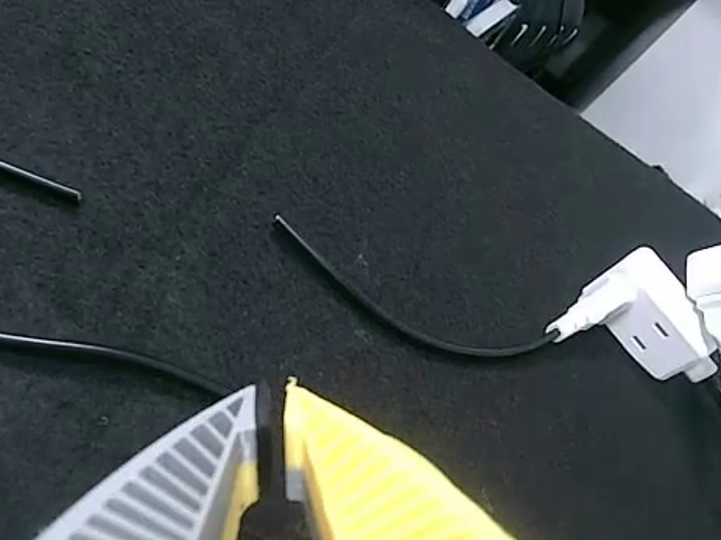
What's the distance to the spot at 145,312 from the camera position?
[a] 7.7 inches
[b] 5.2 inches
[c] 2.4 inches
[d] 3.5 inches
[a]
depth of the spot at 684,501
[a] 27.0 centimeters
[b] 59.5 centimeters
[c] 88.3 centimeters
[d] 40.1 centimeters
[a]
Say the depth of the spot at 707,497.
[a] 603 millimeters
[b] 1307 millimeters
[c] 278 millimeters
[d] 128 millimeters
[c]
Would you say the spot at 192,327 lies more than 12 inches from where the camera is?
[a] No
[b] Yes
[a]
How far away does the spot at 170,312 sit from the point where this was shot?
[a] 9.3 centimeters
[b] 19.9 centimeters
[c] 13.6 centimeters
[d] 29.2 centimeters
[b]
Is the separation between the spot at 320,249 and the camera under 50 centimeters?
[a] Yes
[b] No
[a]
